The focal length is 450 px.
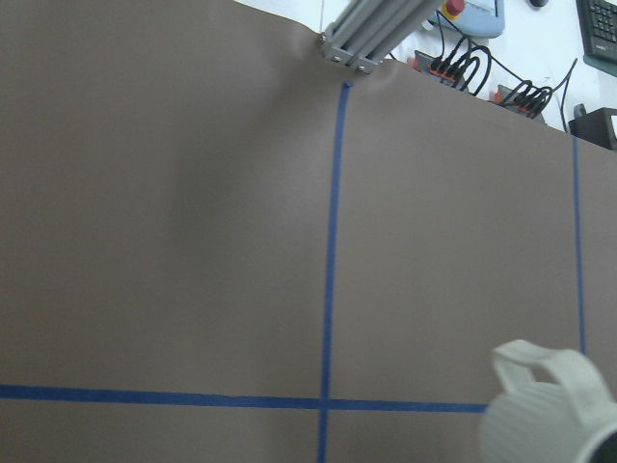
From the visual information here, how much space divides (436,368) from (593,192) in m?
0.375

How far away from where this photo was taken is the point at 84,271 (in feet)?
1.240

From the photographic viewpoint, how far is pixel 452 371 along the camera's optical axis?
497mm

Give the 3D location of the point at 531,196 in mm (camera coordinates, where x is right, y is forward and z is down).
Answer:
(296, 596, -50)

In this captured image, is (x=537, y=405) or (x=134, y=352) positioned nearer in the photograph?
(x=537, y=405)

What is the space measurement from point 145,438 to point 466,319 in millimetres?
356

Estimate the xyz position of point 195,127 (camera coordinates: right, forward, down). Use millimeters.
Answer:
(-111, 437, -104)

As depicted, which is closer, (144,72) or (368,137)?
(144,72)

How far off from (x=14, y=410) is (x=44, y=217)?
6.01 inches

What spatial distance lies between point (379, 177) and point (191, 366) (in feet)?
0.923

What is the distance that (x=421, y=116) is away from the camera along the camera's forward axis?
54.8cm

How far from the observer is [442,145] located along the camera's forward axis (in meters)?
0.552

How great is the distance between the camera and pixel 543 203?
1.974 feet

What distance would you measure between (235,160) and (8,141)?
193 mm

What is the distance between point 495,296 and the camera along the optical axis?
1.774ft

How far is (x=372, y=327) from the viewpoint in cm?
47.0

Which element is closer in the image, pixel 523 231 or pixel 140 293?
pixel 140 293

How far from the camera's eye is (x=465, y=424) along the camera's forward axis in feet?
1.610

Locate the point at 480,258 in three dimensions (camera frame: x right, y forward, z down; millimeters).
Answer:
(208, 543, 30)

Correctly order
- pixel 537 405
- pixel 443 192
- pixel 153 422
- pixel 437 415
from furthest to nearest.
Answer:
pixel 443 192
pixel 437 415
pixel 153 422
pixel 537 405

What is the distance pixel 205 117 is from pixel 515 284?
1.362 feet

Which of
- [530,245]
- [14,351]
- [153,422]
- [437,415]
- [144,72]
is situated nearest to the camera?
[14,351]

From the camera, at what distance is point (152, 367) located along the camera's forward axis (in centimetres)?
38.4
